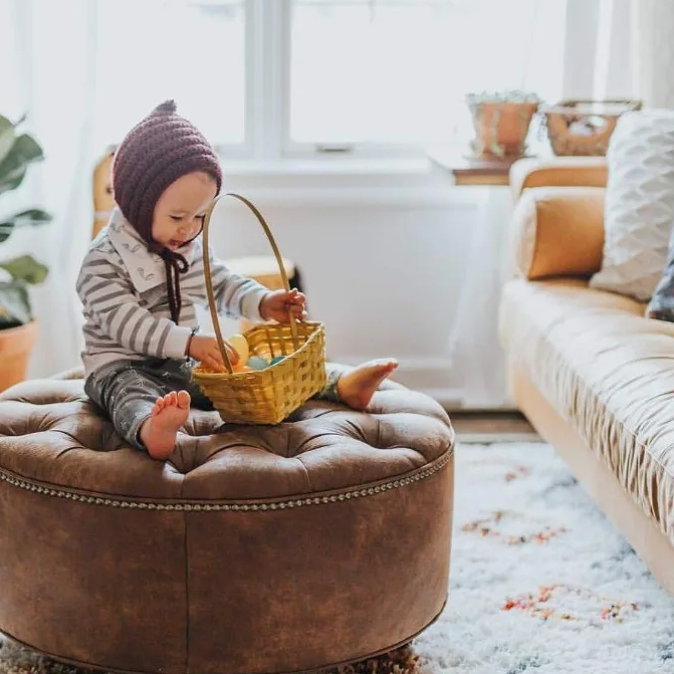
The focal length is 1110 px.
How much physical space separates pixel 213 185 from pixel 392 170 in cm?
149

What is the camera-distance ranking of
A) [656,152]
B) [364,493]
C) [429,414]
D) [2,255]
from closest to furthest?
1. [364,493]
2. [429,414]
3. [656,152]
4. [2,255]

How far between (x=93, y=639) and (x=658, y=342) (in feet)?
4.08

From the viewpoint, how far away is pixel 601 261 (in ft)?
9.15

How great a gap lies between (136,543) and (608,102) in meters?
2.08

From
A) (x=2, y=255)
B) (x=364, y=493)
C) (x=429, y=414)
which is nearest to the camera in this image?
(x=364, y=493)

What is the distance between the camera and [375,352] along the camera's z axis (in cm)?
347

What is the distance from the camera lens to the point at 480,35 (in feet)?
11.0

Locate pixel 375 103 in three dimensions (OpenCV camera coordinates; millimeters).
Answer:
(118, -722, 3439)

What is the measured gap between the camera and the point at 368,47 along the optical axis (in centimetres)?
338

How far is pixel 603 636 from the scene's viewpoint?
78.5 inches

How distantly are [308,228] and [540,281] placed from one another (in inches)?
32.4

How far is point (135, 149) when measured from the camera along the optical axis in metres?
1.91

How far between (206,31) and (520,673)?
2.20 metres

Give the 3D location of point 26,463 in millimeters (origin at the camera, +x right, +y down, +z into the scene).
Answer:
(-473, 193, 1678)

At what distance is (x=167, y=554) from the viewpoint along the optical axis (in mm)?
1588

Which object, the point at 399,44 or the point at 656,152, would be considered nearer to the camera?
the point at 656,152

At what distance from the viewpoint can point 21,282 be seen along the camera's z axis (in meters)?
2.92

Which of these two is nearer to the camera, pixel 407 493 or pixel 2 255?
pixel 407 493

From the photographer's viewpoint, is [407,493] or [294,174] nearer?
[407,493]

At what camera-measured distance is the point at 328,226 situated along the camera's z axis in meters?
3.35

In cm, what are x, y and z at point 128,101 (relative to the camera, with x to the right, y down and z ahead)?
(-61, -69, 323)

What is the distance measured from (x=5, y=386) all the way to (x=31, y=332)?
0.52 feet
